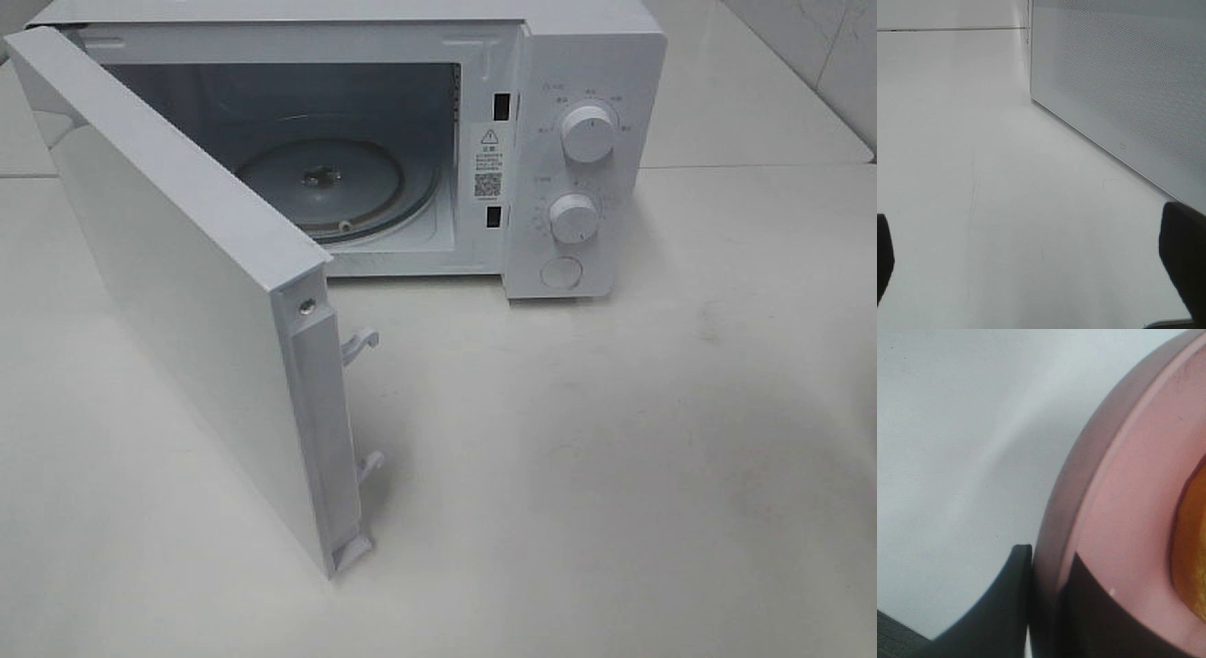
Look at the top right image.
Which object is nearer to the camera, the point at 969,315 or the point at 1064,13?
the point at 969,315

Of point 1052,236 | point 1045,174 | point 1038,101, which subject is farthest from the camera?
point 1038,101

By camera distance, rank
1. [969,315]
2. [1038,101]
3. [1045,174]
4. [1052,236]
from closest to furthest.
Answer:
[969,315] → [1052,236] → [1045,174] → [1038,101]

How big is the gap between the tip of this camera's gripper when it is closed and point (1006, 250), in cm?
27.3

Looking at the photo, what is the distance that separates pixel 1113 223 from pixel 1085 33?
229mm

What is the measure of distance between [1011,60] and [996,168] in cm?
26.5

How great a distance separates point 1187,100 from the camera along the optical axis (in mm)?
341

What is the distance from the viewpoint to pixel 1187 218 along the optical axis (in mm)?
107

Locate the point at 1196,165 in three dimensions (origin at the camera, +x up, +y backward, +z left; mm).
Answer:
(-1, -375, -167)

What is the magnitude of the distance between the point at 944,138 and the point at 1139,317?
33.8 cm

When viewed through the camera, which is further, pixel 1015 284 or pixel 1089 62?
pixel 1089 62

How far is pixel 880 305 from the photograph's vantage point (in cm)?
34.3

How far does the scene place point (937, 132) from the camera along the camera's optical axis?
503mm

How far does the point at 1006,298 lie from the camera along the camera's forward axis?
0.35m

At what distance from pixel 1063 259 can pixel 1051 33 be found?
0.28 m

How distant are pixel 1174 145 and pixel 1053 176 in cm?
15.3

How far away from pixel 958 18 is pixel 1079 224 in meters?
0.57

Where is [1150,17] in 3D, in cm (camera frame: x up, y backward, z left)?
(14.1, -32.5, -10.4)

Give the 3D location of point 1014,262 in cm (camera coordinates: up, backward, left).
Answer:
(-10.7, -37.5, 3.0)

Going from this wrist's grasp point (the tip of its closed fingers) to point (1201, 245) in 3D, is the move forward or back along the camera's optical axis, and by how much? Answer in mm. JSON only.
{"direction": "back", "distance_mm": 21}

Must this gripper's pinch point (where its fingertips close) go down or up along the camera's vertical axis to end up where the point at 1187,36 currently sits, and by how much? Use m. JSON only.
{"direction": "up", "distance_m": 0.142}

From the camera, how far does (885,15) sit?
2.481 ft

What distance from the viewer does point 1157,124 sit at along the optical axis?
385 millimetres

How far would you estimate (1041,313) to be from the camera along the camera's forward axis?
0.34 m

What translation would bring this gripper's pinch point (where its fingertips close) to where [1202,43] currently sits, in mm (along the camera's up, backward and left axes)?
(133, -179, -146)

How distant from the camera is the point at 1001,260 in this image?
37.6 centimetres

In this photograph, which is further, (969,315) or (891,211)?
(891,211)
